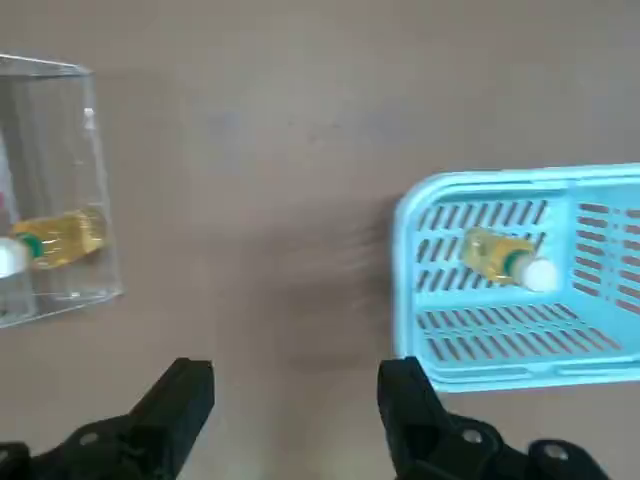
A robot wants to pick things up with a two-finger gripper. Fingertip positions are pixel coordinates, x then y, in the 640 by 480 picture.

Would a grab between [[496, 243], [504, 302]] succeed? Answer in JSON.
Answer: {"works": false, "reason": "slips"}

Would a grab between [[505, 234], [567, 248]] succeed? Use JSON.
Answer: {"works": false, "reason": "slips"}

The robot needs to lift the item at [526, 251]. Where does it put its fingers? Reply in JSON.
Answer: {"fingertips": [[493, 292], [562, 266]]}

